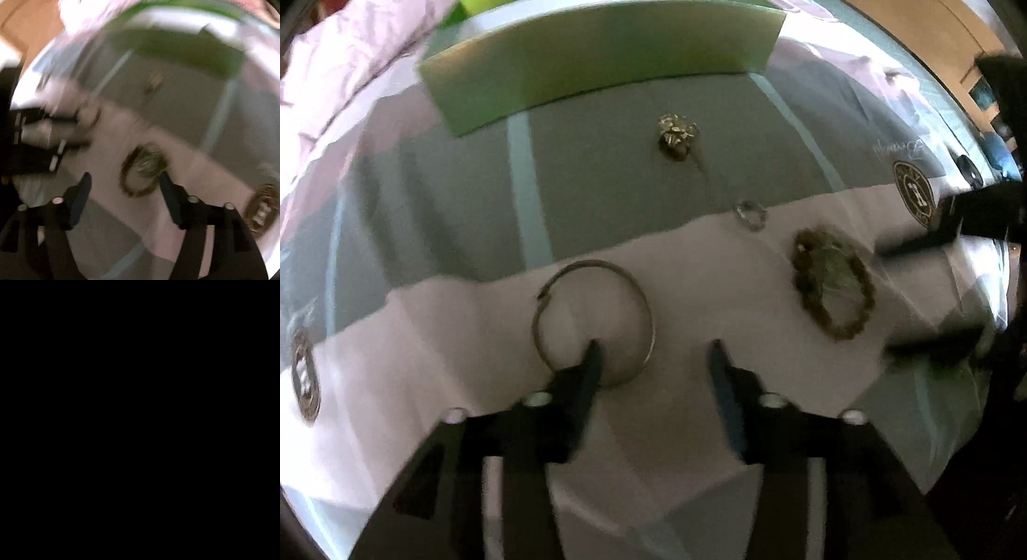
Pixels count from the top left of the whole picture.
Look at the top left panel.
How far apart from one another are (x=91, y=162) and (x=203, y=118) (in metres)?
0.168

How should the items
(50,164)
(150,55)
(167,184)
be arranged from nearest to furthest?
(167,184), (50,164), (150,55)

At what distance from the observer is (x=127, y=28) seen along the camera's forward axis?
0.181 m

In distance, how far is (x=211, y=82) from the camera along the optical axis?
17.0cm

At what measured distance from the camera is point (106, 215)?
153 millimetres

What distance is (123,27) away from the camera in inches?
7.39

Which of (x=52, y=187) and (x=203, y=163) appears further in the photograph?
(x=52, y=187)

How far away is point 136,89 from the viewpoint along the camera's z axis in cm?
20.0

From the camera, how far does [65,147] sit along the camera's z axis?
0.471ft

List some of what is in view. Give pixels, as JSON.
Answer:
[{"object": "beaded bracelet", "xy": [142, 170]}]

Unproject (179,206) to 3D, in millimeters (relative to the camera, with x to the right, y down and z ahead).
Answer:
(24, 39, 69)

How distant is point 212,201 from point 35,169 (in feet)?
0.646

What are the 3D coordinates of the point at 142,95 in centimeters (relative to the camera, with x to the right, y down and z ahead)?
(0.4, -6.8, 19.3)

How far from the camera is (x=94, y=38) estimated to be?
30.0cm

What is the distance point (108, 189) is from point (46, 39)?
0.733 meters

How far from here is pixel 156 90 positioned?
0.190 m

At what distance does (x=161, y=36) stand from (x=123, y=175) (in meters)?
0.216

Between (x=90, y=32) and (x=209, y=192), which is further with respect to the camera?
(x=90, y=32)
